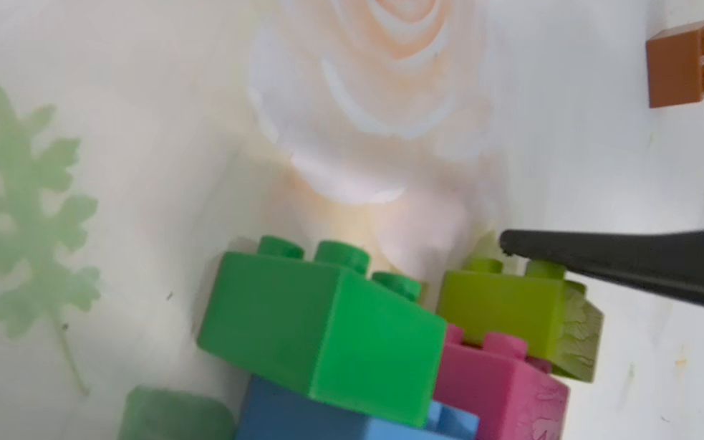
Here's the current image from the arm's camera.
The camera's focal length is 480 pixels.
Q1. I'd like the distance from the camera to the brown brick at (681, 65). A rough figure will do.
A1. 29cm or so.

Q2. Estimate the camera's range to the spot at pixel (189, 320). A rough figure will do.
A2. Looks like 9cm.

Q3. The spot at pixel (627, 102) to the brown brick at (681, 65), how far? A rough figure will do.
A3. About 3cm, straight-line.

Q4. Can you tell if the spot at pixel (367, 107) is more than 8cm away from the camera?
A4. yes

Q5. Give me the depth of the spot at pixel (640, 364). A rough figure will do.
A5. 31cm from the camera.

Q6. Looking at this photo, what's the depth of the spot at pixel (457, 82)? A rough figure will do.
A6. Maybe 16cm.

